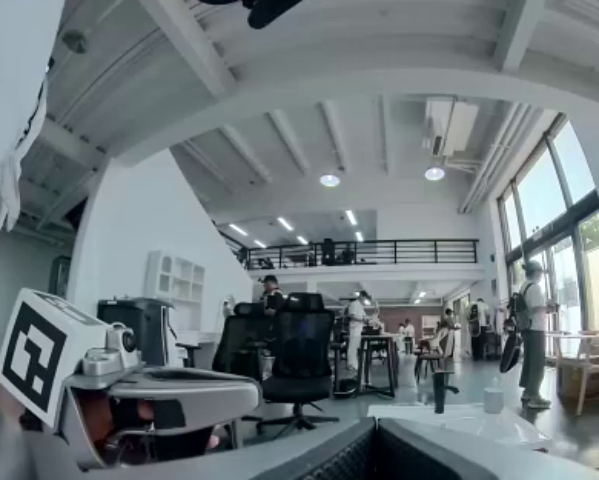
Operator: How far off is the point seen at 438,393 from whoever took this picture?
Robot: 0.73 m
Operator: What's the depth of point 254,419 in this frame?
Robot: 1.73 m
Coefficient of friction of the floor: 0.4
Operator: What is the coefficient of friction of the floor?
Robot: It is 0.4.
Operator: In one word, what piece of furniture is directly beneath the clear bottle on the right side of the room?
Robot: Table
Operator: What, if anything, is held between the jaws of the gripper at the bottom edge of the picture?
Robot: No object can be seen held in the gripper.
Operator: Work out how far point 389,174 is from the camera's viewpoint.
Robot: 8.13 m
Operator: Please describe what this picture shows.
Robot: The picture shows a wide-angle view of a bright, high-ceilinged indoor space with office chairs, tables, several people, an upper level with a railing, and large windows along the right side.
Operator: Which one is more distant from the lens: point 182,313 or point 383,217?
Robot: point 383,217
